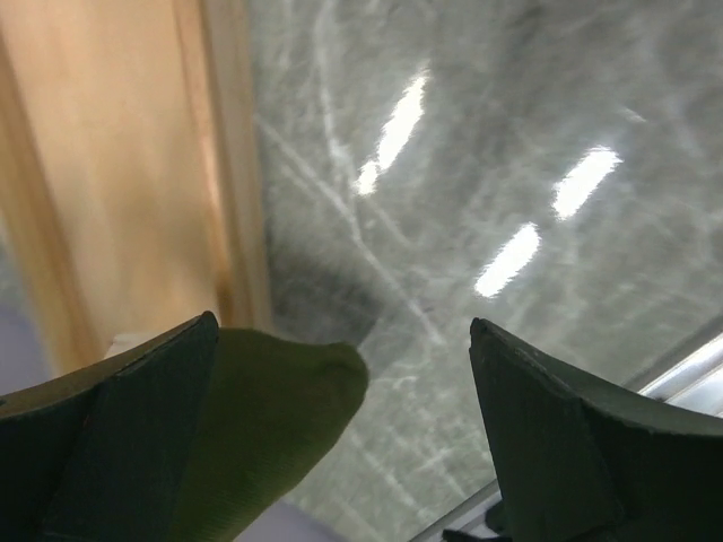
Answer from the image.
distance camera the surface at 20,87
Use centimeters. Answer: ~36.0 centimeters
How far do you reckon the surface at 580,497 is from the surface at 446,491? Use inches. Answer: ~15.4 inches
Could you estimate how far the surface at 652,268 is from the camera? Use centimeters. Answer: ~27.3 centimeters
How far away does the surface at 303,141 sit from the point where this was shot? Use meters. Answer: ~0.310 meters
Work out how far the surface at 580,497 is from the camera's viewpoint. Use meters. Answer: ~0.074 meters
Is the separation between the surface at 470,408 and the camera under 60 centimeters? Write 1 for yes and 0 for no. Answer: 1
